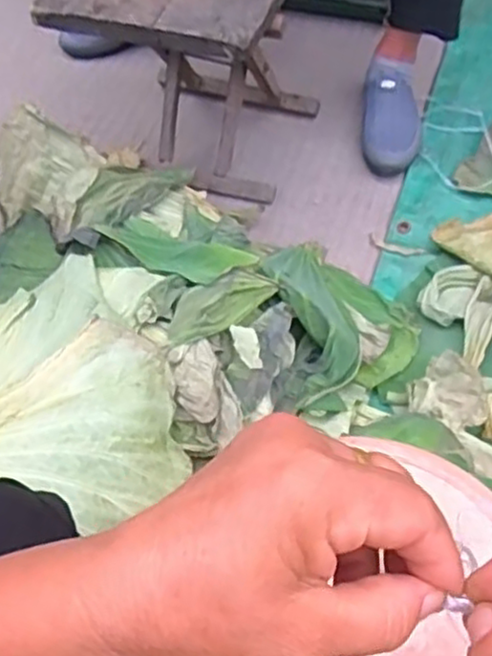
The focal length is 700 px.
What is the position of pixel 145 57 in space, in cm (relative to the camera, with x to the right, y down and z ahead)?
(-19.5, -51.0, 146.5)

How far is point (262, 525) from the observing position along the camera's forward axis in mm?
184

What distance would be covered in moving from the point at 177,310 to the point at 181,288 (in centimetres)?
3.1

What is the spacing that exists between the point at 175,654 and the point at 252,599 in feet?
0.098

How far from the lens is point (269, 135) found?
1.328 m

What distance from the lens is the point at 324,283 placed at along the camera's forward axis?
1055mm

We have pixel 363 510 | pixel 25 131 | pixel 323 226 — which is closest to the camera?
pixel 363 510

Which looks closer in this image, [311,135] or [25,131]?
[25,131]

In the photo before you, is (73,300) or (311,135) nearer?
(73,300)

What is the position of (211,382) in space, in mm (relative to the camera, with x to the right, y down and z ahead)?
(-44, 70, 892)

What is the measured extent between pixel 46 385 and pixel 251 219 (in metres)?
0.482

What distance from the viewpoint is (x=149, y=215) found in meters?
1.067

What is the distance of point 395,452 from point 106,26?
0.641 meters

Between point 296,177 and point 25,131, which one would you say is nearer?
point 25,131

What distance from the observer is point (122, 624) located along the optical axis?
0.187m

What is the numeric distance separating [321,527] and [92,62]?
144.8 centimetres

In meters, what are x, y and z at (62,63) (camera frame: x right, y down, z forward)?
(-0.358, -0.503, 1.471)

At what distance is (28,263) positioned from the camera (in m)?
1.059

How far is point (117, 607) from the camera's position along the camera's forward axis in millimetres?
188

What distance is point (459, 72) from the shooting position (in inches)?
57.77

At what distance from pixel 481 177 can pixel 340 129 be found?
0.271 metres

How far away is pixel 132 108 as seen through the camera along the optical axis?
138.2 centimetres

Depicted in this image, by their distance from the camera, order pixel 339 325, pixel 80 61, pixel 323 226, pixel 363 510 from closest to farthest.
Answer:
1. pixel 363 510
2. pixel 339 325
3. pixel 323 226
4. pixel 80 61
